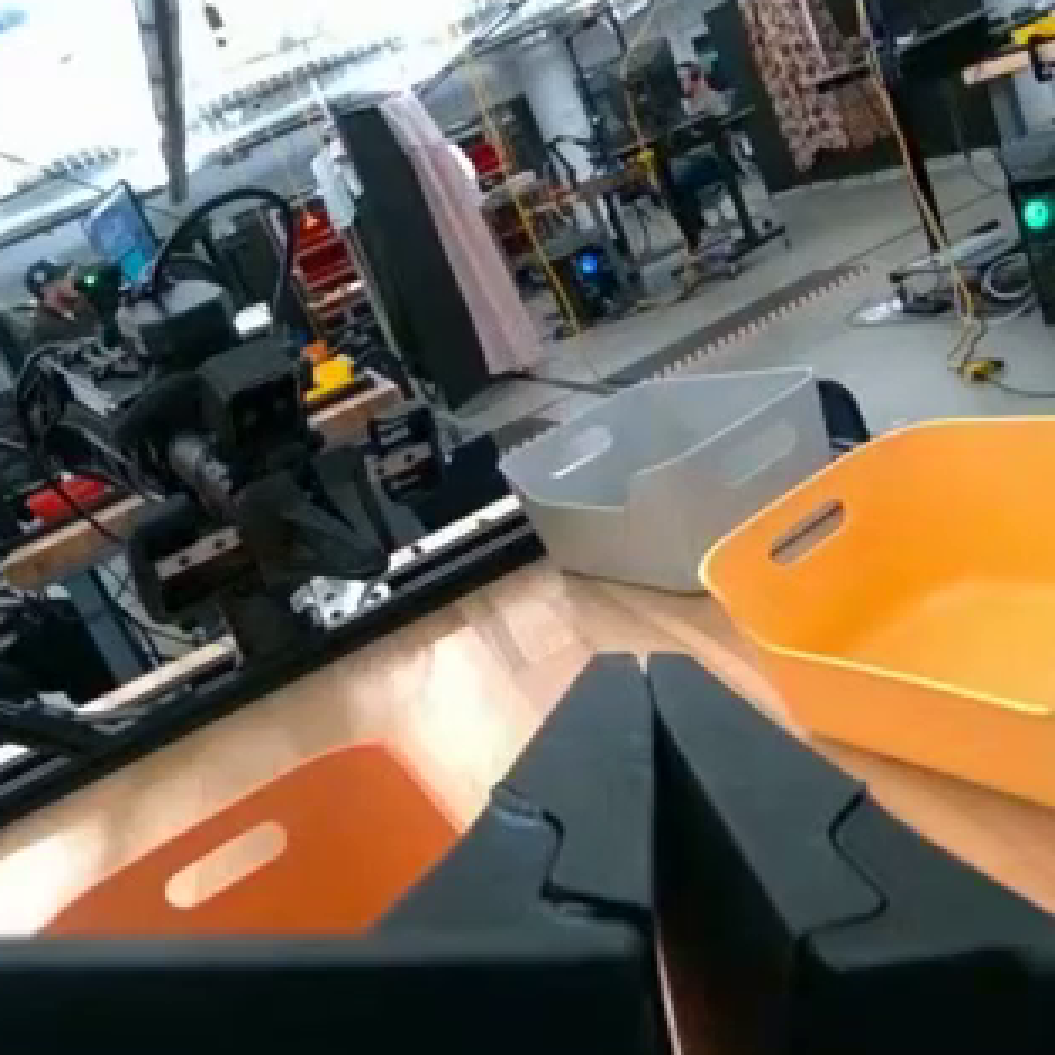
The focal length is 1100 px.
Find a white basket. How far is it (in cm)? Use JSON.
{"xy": [658, 470], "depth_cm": 58.8}
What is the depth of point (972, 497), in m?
0.48
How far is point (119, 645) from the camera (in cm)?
205.3
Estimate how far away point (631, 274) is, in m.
5.38
